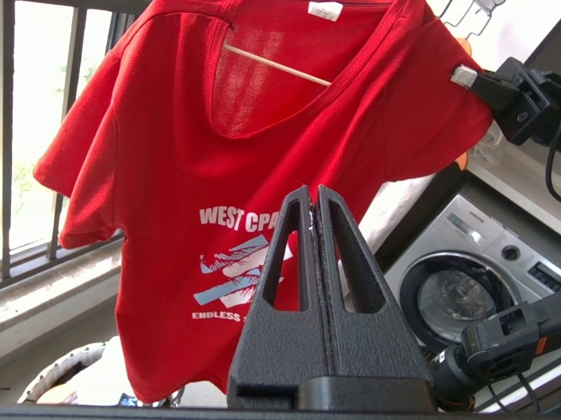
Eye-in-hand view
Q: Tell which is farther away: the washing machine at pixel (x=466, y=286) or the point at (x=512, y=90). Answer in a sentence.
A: Seen from the camera, of the washing machine at pixel (x=466, y=286) and the point at (x=512, y=90) the further one is the washing machine at pixel (x=466, y=286).
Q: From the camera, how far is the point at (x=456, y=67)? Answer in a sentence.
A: The point at (x=456, y=67) appears at a camera distance of 38.3cm.
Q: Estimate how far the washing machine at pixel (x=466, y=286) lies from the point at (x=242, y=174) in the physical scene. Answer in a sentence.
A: The point at (x=242, y=174) and the washing machine at pixel (x=466, y=286) are 129.3cm apart.
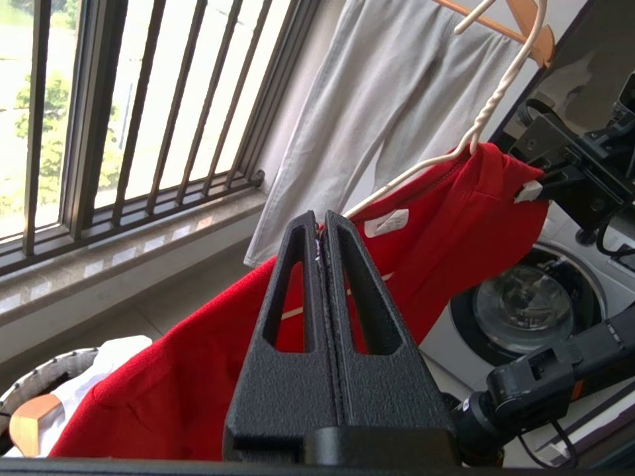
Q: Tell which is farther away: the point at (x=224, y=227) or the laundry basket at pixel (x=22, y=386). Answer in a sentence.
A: Seen from the camera, of the point at (x=224, y=227) and the laundry basket at pixel (x=22, y=386) the further one is the point at (x=224, y=227).
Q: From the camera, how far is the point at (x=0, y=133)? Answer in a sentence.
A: The point at (x=0, y=133) appears at a camera distance of 80.4cm.
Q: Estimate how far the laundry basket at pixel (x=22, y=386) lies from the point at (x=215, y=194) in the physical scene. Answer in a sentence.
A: The point at (x=215, y=194) and the laundry basket at pixel (x=22, y=386) are 89.9cm apart.
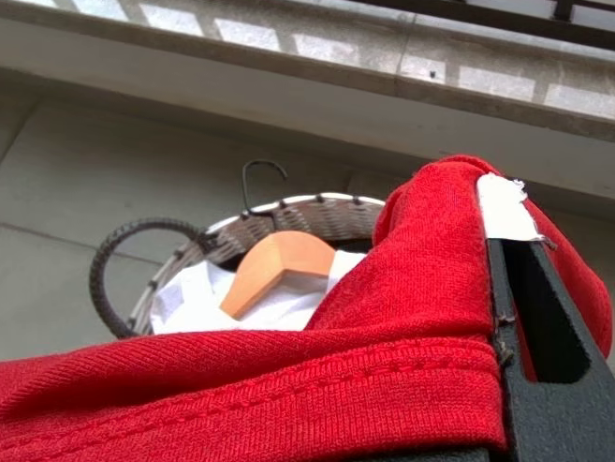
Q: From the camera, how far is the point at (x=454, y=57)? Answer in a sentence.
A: The point at (x=454, y=57) appears at a camera distance of 73.7cm.
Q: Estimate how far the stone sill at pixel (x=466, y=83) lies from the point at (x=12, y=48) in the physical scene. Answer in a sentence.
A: The point at (x=12, y=48) and the stone sill at pixel (x=466, y=83) are 74.5cm apart.
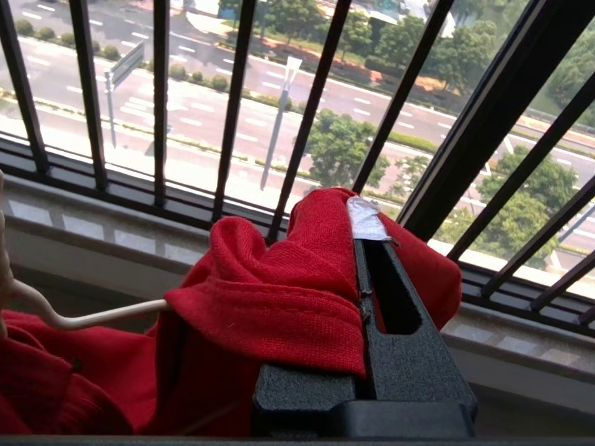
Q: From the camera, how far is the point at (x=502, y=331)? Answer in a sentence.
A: The point at (x=502, y=331) appears at a camera distance of 90.7cm.
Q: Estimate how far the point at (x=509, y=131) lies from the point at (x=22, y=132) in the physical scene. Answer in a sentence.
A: The point at (x=22, y=132) and the point at (x=509, y=131) are 97.2cm apart.
